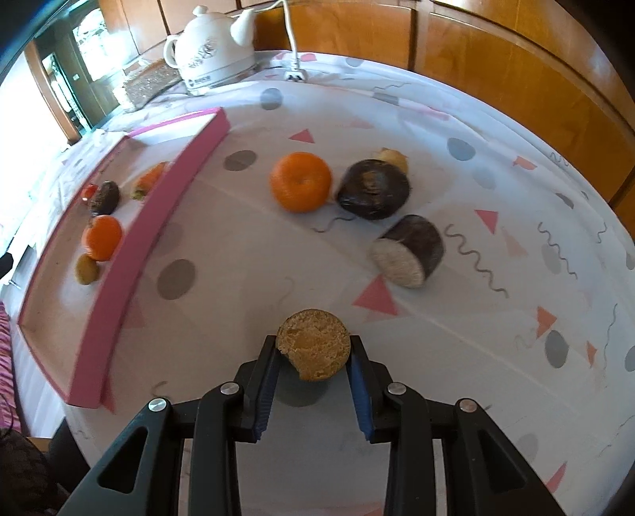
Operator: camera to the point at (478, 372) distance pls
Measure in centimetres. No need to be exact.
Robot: From the viewpoint of this photo, the point at (478, 372) is 11 centimetres away.
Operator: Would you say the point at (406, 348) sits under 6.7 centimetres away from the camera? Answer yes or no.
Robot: no
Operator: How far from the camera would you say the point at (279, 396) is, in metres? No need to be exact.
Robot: Looking through the camera, the point at (279, 396) is about 0.12 metres away.
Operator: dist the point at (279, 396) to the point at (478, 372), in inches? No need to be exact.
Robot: The 3D distance between the point at (279, 396) and the point at (478, 372) comes to 5 inches.
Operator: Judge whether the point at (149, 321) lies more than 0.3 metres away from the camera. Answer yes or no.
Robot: no
